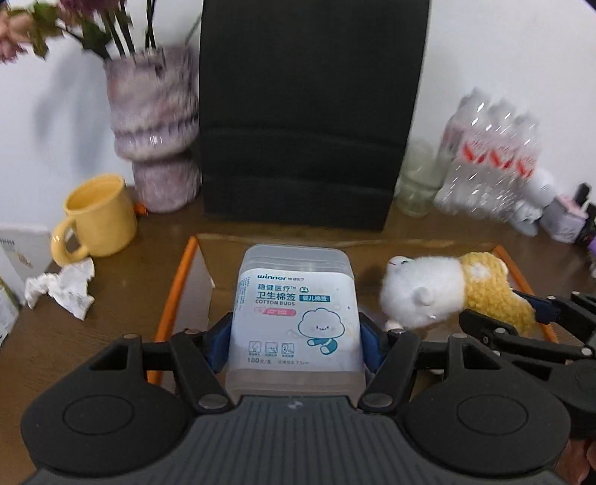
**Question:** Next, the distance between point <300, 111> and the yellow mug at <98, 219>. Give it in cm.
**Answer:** 27.5 cm.

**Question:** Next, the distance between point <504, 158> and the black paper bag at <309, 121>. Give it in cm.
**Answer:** 33.7 cm.

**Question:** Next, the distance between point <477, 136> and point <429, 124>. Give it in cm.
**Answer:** 8.5 cm.

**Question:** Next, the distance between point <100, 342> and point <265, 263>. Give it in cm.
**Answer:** 21.9 cm.

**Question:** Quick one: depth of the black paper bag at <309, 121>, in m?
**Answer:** 0.306 m.

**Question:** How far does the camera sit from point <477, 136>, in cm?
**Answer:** 35.1 cm.

